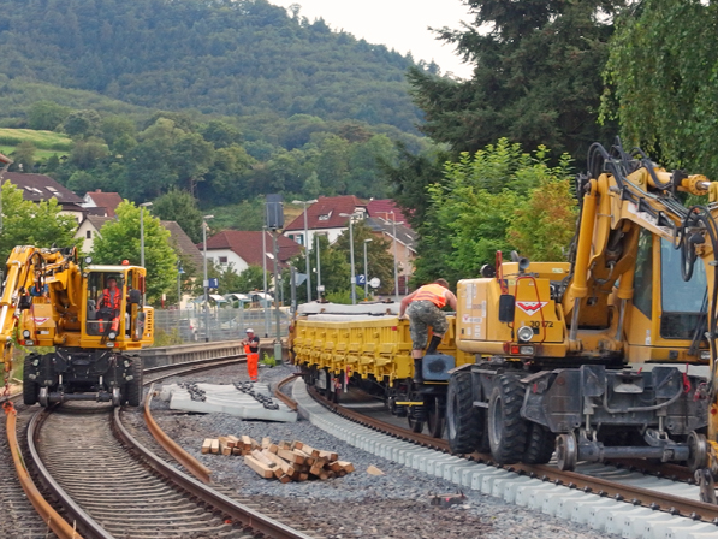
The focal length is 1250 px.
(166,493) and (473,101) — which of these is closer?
(166,493)

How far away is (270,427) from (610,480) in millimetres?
9965

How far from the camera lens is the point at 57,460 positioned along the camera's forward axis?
18.2 metres

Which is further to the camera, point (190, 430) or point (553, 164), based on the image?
point (553, 164)

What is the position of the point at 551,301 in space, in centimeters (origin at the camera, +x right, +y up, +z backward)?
(228, -38, -1481)

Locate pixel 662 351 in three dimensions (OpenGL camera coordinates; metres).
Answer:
(3.32, -0.90, -13.68)

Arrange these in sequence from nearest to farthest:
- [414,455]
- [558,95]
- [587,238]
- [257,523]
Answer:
[257,523]
[587,238]
[414,455]
[558,95]

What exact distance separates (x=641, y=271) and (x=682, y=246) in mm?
2400

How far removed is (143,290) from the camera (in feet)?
95.6

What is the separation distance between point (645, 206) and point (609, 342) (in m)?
2.50

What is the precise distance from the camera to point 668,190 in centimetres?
1240

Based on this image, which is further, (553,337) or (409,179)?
(409,179)

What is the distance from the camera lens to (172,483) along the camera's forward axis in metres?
15.2

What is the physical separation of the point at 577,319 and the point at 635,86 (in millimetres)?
5490

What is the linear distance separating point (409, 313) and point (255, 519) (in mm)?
7937

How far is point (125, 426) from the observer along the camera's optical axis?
23.4m

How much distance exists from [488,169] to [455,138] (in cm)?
673

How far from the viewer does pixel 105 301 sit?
27.9 m

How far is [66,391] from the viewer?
27.8m

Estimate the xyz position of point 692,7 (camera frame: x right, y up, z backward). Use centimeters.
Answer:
(464, 364, -1752)

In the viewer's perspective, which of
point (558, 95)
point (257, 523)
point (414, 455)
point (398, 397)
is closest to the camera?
point (257, 523)

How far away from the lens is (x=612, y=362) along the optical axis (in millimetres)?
14918

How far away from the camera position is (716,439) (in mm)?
11230
